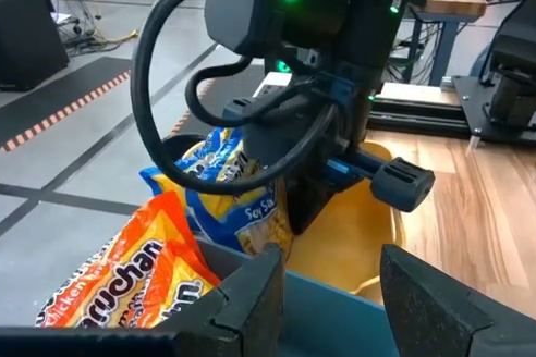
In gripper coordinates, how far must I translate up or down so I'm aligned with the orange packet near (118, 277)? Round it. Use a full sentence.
In the gripper's frame, the vertical correction needed to align with the orange packet near (118, 277) is 5 cm down.

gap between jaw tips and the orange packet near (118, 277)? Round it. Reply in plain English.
Straight-line range from the fingertips to the orange packet near (118, 277): 14 cm.

